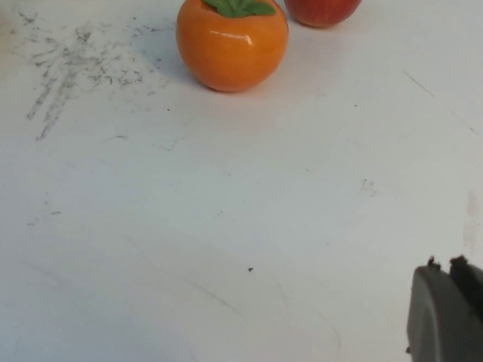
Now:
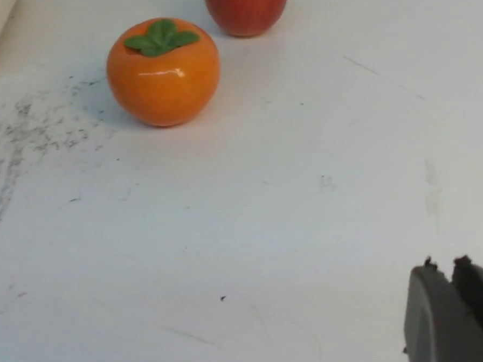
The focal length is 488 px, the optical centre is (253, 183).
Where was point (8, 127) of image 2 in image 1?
[65, 49]
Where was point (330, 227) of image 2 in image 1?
[363, 229]
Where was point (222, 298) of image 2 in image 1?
[250, 270]
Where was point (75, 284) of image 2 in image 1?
[108, 217]
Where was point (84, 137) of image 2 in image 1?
[139, 79]
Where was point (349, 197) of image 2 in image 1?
[386, 206]
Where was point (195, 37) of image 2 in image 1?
[272, 11]
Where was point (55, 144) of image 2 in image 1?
[109, 78]
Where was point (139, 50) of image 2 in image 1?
[215, 8]
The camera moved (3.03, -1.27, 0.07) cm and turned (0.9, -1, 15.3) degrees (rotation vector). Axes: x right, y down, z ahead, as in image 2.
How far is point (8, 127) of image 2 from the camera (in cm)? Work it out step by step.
Same point in image 1: (65, 49)
Lens distortion: small
Corrected for the turn = (65, 49) rotated by (-0.9, 1, -15.3) degrees = (48, 111)
Parallax in x = 48 - 8 = 40 px
Pixels from centre = 48 - 253 = -205 px
Depth = (focal length * move right - pixels from centre * move ahead) / parallax = (488 * 3.03 - (-205) * 0.07) / 40 = (1478.64 - (-14.35)) / 40 = 1492.99 / 40 = 37.3 cm
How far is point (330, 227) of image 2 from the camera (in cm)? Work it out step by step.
Same point in image 1: (363, 229)
Lens distortion: small
Corrected for the turn = (363, 229) rotated by (-0.9, 1, -15.3) degrees = (381, 205)
Parallax in x = 381 - 330 = 51 px
Pixels from centre = 381 - 253 = 128 px
Depth = (focal length * move right - pixels from centre * move ahead) / parallax = (488 * 3.03 - 128 * 0.07) / 51 = (1478.64 - 8.96) / 51 = 1469.68 / 51 = 28.8 cm
